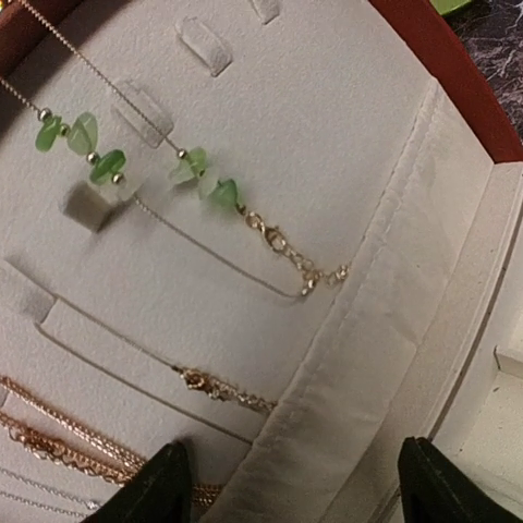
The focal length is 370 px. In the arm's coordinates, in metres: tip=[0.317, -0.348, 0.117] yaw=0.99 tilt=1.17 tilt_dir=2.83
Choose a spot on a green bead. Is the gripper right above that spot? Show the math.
Green bead: at (111, 163)
Going straight down, the gripper lands at: (361, 472)
Gap right in the image ≈ -0.006 m
Gap up in the image ≈ 0.053 m
Image right, in the arm's axes = (cos(yaw), sin(yaw)) = (cos(0.99), sin(0.99)) = (0.549, 0.836)
Image up, in the arm's axes = (-sin(yaw), cos(yaw)) = (-0.836, 0.549)
Move = gap right × image right + gap up × image up = -0.006 × (0.549, 0.836) + 0.053 × (-0.836, 0.549) = (-0.048, 0.024) m
Target = tip + move = (0.317, -0.348) + (-0.048, 0.024) = (0.269, -0.324) m
Length of the move = √((-0.048)² + 0.024²) = 0.054 m
Lined up (within 0.02 m)? 0.054 ≥ 0.02, so no
